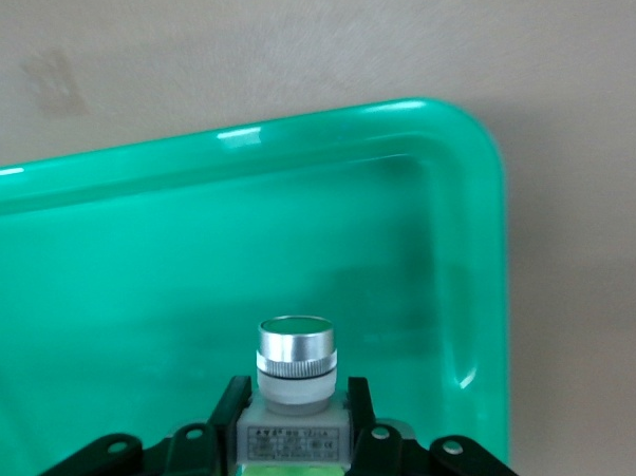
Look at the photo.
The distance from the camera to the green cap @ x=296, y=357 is 5.4in.
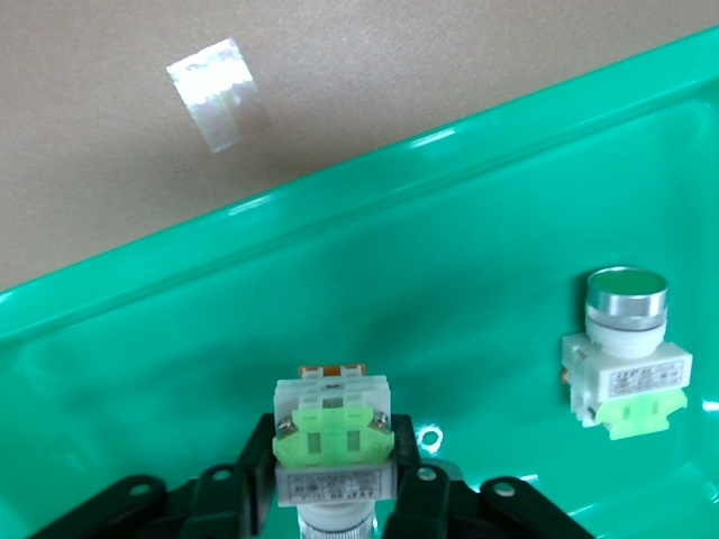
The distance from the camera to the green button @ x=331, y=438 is 5.1in.
